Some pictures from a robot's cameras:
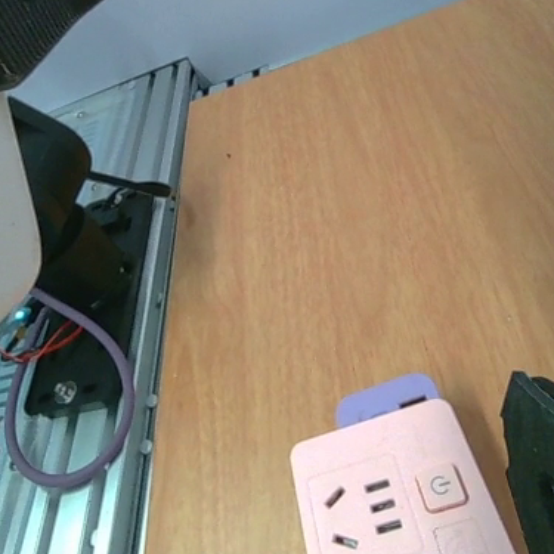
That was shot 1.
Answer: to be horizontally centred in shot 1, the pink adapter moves left.
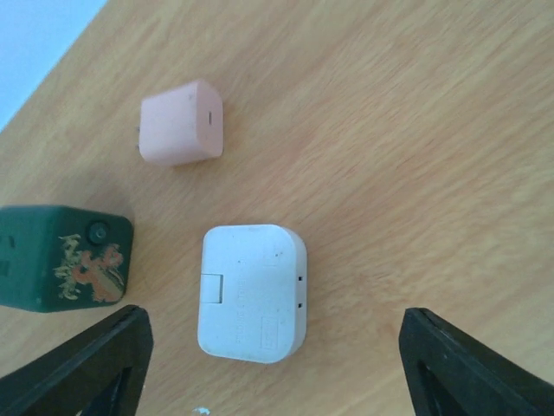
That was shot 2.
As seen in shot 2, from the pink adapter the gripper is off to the right.
